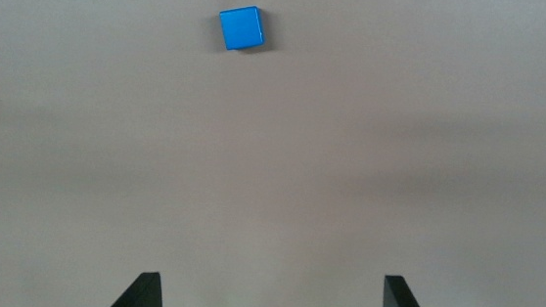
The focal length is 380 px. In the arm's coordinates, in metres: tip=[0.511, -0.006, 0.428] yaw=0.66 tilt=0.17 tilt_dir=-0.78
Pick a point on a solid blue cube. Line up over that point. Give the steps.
Solid blue cube: at (242, 24)
Where the gripper would land: (284, 106)
Error right in the picture ≈ -0.052 m
Error up in the picture ≈ 0.119 m
Picture right, in the arm's axes = (cos(yaw), sin(yaw)) = (cos(0.66), sin(0.66)) = (0.790, 0.613)
Picture up, in the arm's axes = (-sin(yaw), cos(yaw)) = (-0.613, 0.790)
Move = error right · picture right + error up · picture up = -0.052 · (0.790, 0.613) + 0.119 · (-0.613, 0.790) = (-0.114, 0.062) m
New position = tip + move = (0.511, -0.006) + (-0.114, 0.062) = (0.397, 0.056) m
Length of the move = √((-0.114)² + 0.062²) = 0.130 m
Lined up already (within 0.02 m)? 0.130 ≥ 0.02, so no
